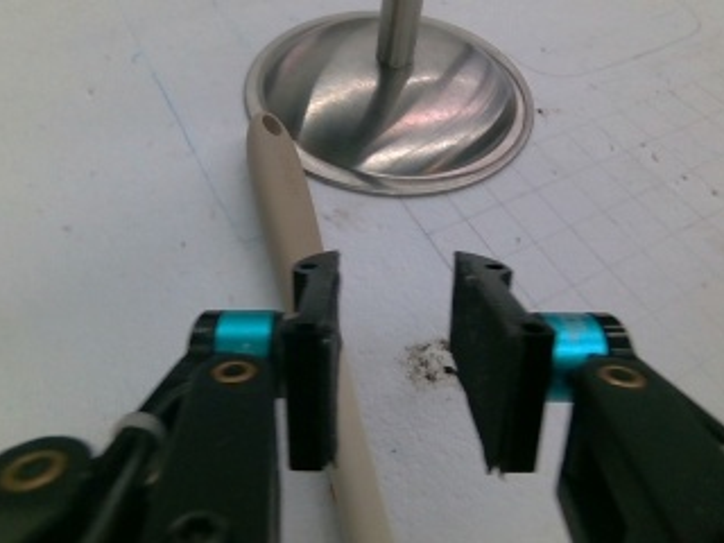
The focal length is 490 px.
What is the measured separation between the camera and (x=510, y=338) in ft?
0.251

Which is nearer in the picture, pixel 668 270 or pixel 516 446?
pixel 516 446

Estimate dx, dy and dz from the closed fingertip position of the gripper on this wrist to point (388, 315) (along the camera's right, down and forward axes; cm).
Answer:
(0.3, 0.9, 7.1)

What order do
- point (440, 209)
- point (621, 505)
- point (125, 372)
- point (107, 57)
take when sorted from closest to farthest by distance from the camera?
point (621, 505) → point (125, 372) → point (440, 209) → point (107, 57)

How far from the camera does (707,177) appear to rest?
237 millimetres

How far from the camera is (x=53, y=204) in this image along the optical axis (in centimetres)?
20.3

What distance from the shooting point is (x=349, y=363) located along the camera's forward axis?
17.3 cm

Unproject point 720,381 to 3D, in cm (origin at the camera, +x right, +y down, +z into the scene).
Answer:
(12.9, 3.9, 17.9)

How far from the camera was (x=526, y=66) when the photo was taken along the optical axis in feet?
0.913

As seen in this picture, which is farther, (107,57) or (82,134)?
(107,57)

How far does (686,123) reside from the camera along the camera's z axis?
0.851 ft

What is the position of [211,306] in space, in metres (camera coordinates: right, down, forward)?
(-0.056, 0.013, 0.181)

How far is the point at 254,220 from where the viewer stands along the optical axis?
0.673ft

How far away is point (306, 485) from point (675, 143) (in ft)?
0.786

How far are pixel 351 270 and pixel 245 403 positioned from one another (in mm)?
133

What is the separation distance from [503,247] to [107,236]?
0.162 meters

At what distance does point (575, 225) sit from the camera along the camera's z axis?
21.5cm

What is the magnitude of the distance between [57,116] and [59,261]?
8.9cm

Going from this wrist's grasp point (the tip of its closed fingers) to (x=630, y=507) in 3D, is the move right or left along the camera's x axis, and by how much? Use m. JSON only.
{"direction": "right", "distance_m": 0.024}

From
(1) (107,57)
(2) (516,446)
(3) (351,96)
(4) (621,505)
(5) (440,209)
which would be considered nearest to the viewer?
(4) (621,505)

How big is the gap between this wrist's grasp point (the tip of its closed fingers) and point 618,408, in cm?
5.8

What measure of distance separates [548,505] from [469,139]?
0.519 feet

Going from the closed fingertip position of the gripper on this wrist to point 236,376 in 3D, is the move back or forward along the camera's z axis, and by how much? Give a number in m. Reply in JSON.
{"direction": "back", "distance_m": 0.044}

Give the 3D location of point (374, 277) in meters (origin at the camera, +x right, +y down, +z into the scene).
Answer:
(0.005, 0.002, 0.193)

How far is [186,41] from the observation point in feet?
0.893

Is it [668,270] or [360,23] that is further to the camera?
[360,23]

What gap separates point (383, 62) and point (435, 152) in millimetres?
57
